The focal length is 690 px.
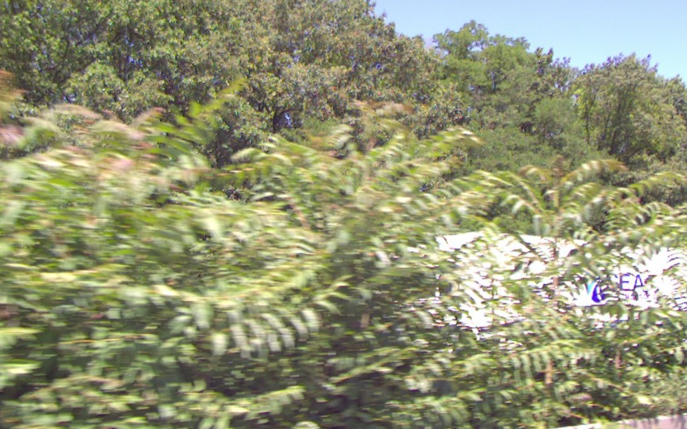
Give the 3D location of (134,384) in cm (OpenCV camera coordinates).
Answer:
(-69, 54, 219)

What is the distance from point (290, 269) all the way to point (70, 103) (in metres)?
1.08

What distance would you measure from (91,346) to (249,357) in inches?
33.3

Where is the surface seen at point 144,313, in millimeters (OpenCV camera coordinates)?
(-815, 388, 2735)

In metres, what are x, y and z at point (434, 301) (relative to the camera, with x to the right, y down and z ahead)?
(0.46, 0.44, 3.60)

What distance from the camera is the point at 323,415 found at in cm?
297

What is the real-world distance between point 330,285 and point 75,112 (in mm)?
1284

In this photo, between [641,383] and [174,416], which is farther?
[641,383]

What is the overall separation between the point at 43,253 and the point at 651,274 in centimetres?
351

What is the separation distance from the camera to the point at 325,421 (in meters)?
2.92

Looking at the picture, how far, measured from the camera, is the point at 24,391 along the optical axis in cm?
223

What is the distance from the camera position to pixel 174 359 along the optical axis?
8.07 ft

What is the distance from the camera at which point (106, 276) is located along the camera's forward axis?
7.41 feet

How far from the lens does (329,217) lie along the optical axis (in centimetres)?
327

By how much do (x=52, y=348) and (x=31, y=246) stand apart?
0.43 metres

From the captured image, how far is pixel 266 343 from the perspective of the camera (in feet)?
9.65

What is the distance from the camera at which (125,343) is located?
7.83 feet

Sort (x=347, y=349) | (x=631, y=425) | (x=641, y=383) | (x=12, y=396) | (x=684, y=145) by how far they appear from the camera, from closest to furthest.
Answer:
(x=12, y=396) → (x=347, y=349) → (x=631, y=425) → (x=641, y=383) → (x=684, y=145)

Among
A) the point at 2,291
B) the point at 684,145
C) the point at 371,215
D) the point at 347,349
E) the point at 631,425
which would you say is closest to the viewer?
the point at 2,291

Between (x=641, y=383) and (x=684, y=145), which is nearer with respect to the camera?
(x=641, y=383)

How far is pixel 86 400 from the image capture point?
2341mm

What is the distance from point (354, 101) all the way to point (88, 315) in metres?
1.79
